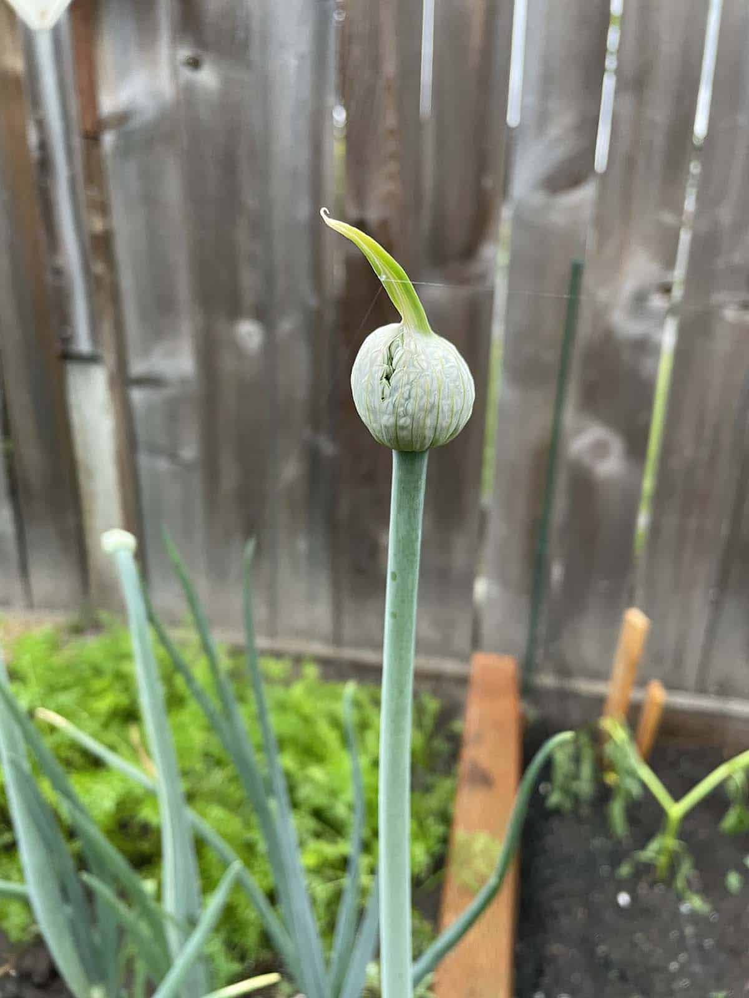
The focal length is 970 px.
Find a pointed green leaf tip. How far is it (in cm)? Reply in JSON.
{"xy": [386, 274], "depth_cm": 32.3}
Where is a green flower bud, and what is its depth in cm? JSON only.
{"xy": [407, 367], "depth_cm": 32.6}
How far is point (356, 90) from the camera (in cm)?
42.9
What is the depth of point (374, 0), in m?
0.420
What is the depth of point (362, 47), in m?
0.426
